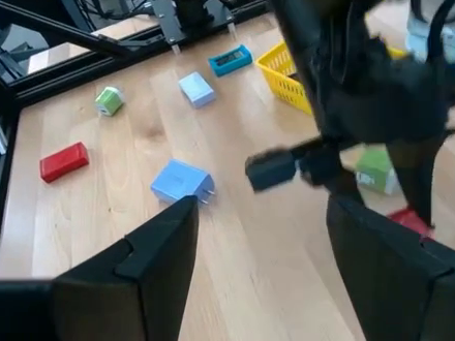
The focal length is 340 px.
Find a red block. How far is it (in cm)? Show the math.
Pixel: (69, 159)
Endpoints: (40, 173), (86, 151)
Apparent span = sqrt((86 - 40)^2 + (173 - 151)^2) = 51 px
Physical span ≈ 6.5 cm
Distance = focal length * physical span / apparent span = 340 * 6.5 / 51 = 43.3 cm
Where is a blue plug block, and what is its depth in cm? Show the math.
Pixel: (182, 181)
Endpoints: (158, 175), (208, 195)
Apparent span = sqrt((208 - 158)^2 + (195 - 175)^2) = 54 px
Physical span ≈ 6.3 cm
Distance = focal length * physical span / apparent span = 340 * 6.3 / 54 = 39.7 cm
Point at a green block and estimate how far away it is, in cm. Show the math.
Pixel: (109, 101)
Endpoints: (99, 110), (119, 91)
Apparent span = sqrt((119 - 99)^2 + (110 - 91)^2) = 28 px
Physical span ≈ 4.2 cm
Distance = focal length * physical span / apparent span = 340 * 4.2 / 28 = 51.0 cm
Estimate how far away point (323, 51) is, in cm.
21.7
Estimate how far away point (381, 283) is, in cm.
7.5
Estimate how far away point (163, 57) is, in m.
0.600
